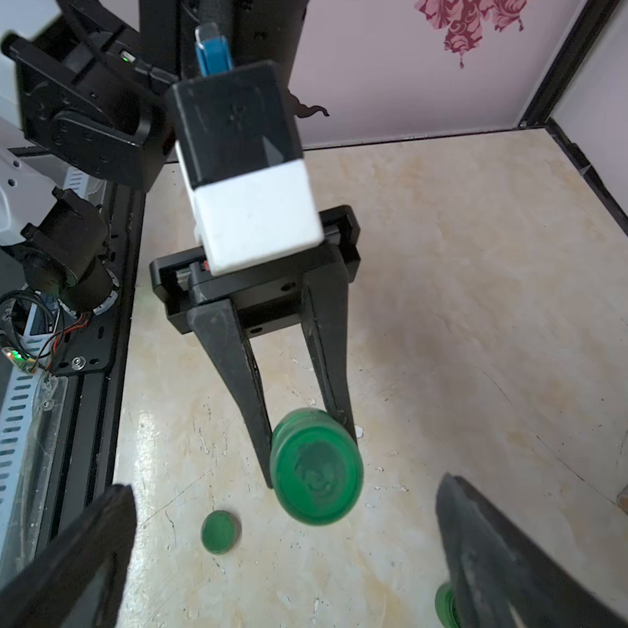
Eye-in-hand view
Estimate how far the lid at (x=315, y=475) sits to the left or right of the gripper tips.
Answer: right 1.0 cm
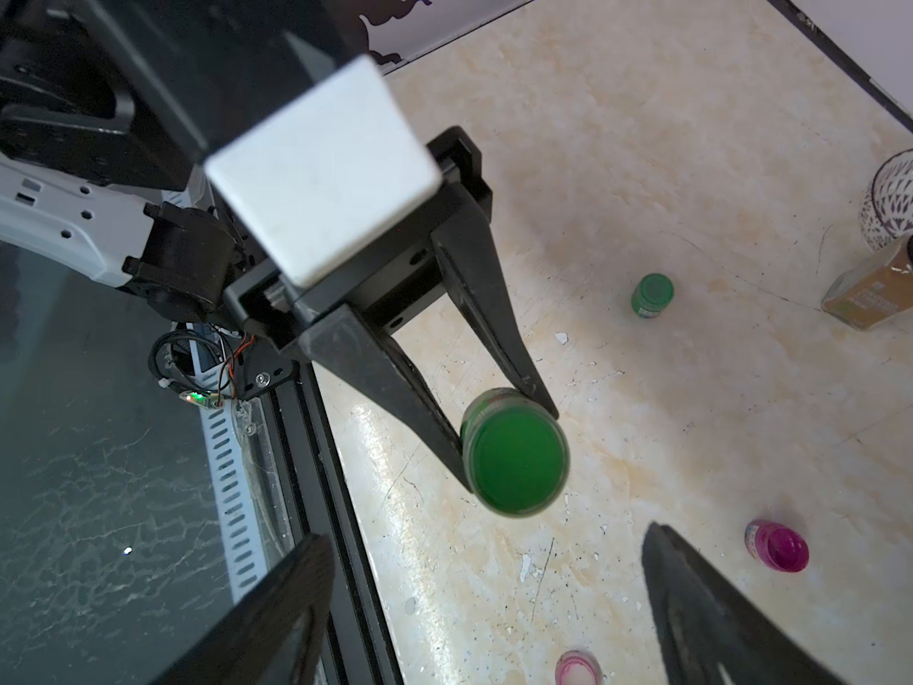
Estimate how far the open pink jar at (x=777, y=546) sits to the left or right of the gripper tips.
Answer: right 23.4 cm
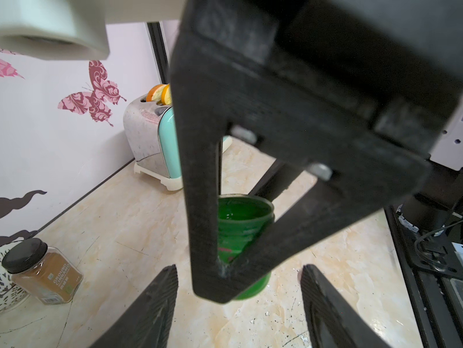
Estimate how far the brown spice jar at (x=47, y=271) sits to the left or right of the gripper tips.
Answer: left 27.1 cm
